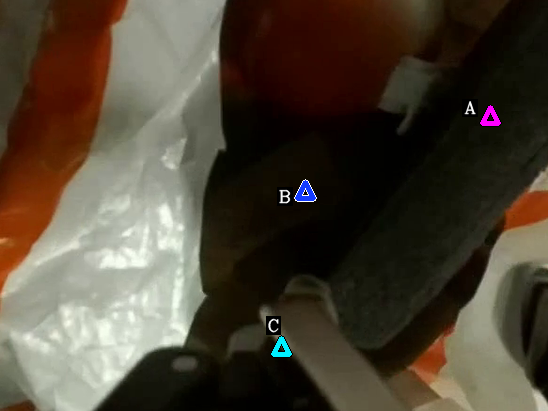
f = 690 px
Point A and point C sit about 8.6 centimeters from each other.
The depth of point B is 19.7 centimeters.
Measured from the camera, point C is 12.0 centimeters away.
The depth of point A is 17.0 centimeters.
